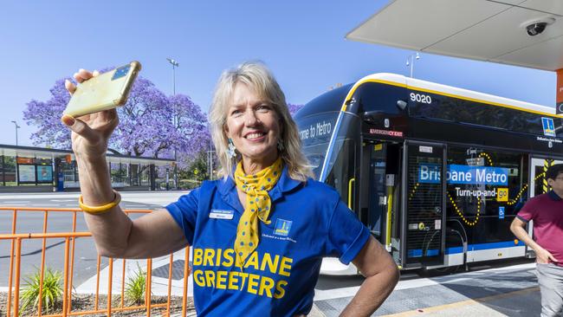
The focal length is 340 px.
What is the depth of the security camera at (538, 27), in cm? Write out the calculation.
Edges: (524, 29), (555, 18)
Physical size ≈ 32.8 cm
Size in the image = sqrt((555 - 524)^2 + (29 - 18)^2) = 33 px
Depth = focal length * physical size / size in the image = 340 * 32.8 / 33 = 337.9 cm
